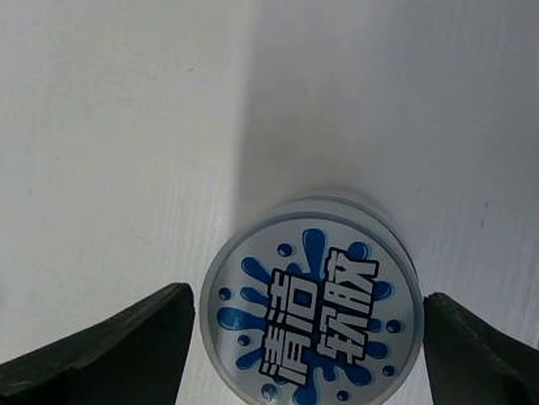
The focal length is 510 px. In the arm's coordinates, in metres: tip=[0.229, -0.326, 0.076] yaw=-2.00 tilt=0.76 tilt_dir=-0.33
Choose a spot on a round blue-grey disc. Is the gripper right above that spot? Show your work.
Round blue-grey disc: at (309, 331)
Spot straight below the gripper: (304, 300)
Gap right in the image ≈ 0.002 m
Gap up in the image ≈ -0.007 m
Image right, in the arm's axes = (cos(yaw), sin(yaw)) = (cos(-2.00), sin(-2.00)) = (-0.416, -0.909)
Image up, in the arm's axes = (-sin(yaw), cos(yaw)) = (0.909, -0.416)
Move = gap right × image right + gap up × image up = 0.002 × (-0.416, -0.909) + (-0.007) × (0.909, -0.416) = (-0.007, 0.001) m
Goal = tip + move = (0.229, -0.326) + (-0.007, 0.001) = (0.222, -0.325) m
Distance to move = √((-0.007)² + 0.001²) = 0.007 m
Lined up (within 0.02 m)? 0.007 < 0.02, so yes
